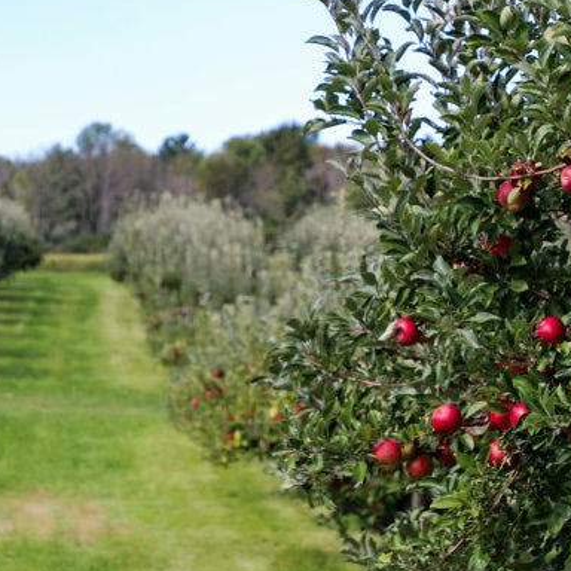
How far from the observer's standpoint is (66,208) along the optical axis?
76761mm

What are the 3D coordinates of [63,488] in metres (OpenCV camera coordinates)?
(-2.98, 2.72, 17.74)

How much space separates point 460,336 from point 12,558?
34.9ft

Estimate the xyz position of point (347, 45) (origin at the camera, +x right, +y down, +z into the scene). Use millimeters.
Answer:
(231, -899, 4887)

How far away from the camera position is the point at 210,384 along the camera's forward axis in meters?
16.2

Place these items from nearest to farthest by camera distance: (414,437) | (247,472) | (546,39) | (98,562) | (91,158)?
1. (546,39)
2. (414,437)
3. (98,562)
4. (247,472)
5. (91,158)

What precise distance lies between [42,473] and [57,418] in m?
4.61

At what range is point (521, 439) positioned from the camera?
454 centimetres

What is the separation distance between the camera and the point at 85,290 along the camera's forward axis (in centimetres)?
5192

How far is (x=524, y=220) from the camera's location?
4680mm

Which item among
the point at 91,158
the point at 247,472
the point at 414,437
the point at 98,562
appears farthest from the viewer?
the point at 91,158

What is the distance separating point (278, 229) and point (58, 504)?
123 feet

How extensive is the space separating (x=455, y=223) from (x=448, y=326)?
16.7 inches

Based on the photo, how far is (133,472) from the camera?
62.1 ft

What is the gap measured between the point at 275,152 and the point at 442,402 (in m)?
62.2

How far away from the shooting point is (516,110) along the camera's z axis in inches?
185

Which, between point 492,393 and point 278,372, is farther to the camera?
point 278,372

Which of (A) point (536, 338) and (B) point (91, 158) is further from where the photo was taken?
(B) point (91, 158)

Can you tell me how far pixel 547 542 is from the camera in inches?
183

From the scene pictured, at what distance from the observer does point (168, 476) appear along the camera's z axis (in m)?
18.8

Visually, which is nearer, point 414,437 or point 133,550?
point 414,437

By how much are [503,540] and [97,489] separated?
13.4m

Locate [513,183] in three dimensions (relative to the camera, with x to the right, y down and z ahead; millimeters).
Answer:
(779, -347, 4462)
